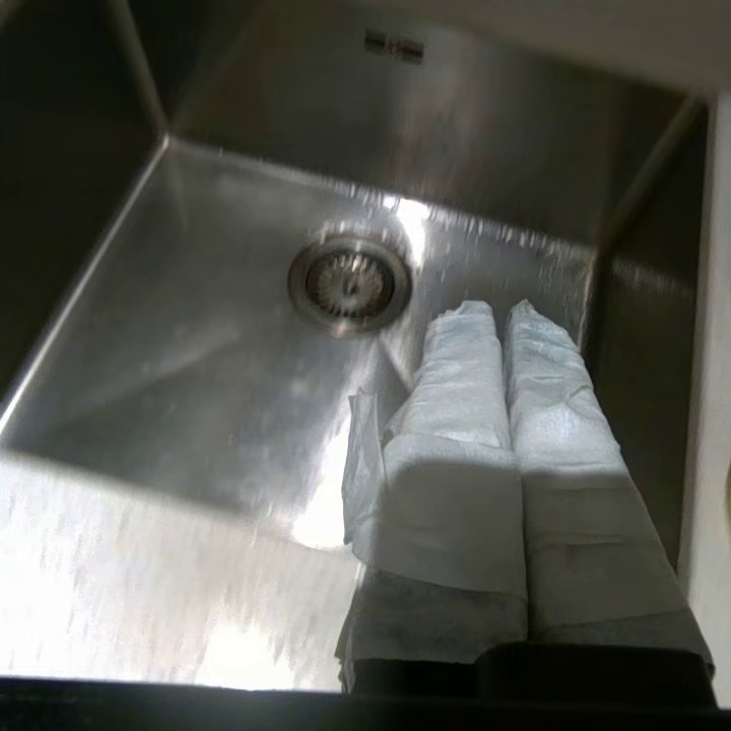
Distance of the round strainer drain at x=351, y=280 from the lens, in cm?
63.1 centimetres.

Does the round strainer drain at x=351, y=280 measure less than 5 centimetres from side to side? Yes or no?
No.

